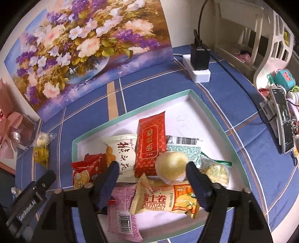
dist the spot at pixel column 214, row 126 to the black adapter at pixel column 199, row 61?
=> 6 inches
Based on this photo, what's the distance between the spot at pixel column 154, row 121 and the spot at pixel column 82, row 152?
=> 7 inches
Find the depth of the spot at pixel column 215, row 57.
=> 13 inches
Work out how far the black adapter at pixel column 199, row 61 is from the camera's viewpoint.
=> 9 inches
Which is closer to where the photo was taken from, the spot at pixel column 133, row 211 or the flower painting at pixel column 83, row 46?
=> The spot at pixel column 133, row 211
So how far away from us is the spot at pixel column 82, row 152 in this picture?
=> 9 inches
